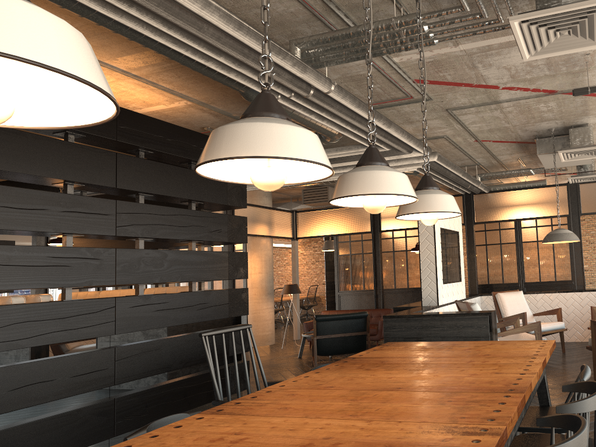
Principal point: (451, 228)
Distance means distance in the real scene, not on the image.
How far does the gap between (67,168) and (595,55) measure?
430 cm

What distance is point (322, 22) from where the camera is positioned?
11.5 ft

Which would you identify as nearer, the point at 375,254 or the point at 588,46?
the point at 588,46

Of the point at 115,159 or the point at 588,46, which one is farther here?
the point at 115,159

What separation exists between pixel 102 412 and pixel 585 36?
438 centimetres

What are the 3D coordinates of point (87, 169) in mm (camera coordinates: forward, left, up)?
(3661, 2753, 444)

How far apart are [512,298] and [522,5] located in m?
4.75

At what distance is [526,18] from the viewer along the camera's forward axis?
2850mm

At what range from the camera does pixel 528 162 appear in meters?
8.62

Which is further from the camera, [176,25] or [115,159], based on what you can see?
[115,159]

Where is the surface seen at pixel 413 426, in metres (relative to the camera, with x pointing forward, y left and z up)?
(1.48, 0.11, -0.61)

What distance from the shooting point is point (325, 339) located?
6.30 m

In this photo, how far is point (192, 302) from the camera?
4.50 m

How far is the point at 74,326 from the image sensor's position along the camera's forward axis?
3.48m

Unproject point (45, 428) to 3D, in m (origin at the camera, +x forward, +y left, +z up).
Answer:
(3.25, 2.73, -1.34)

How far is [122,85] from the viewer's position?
4.40 m

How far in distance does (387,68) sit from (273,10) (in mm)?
1222

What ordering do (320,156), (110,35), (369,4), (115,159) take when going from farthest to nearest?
(115,159) → (110,35) → (369,4) → (320,156)

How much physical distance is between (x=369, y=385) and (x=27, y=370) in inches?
106

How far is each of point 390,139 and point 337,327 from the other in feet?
8.66

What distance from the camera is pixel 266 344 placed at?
9.53 m

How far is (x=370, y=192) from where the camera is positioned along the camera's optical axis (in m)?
1.81

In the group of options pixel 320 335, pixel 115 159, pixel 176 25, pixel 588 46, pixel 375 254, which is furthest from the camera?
pixel 375 254
